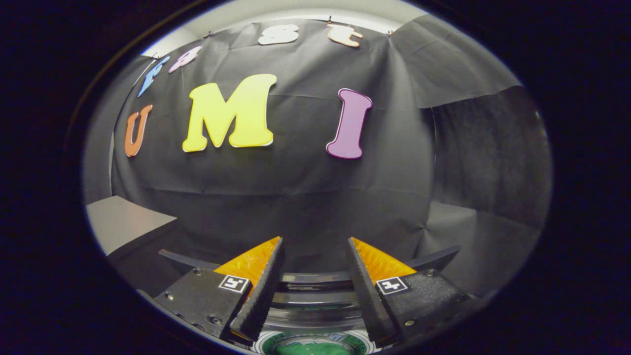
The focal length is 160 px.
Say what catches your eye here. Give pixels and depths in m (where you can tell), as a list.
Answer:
- grey bench (123,222)
- black cloth wall (305,197): 0.540 m
- washing machine (315,296)

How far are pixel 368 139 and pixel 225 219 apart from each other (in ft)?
2.068

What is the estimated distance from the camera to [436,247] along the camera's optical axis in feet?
1.363

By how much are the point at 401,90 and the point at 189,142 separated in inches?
33.54

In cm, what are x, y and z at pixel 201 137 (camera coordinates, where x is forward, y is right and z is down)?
(41.8, -41.1, -16.9)

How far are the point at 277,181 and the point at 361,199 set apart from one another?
1.002 ft

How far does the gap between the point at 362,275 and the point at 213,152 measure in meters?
0.559

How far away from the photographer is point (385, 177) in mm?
548

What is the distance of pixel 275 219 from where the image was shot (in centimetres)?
53.4

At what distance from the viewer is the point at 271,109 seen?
17.76 inches

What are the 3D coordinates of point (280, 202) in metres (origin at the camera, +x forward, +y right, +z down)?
(0.527, -0.134, 0.089)

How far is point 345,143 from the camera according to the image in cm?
52.6

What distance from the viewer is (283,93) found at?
1.470 feet

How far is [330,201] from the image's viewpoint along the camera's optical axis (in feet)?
1.835

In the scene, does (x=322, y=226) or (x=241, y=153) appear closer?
(x=241, y=153)

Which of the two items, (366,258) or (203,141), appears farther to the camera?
(203,141)

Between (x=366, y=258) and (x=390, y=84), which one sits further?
(x=390, y=84)

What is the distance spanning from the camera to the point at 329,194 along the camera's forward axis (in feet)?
1.818
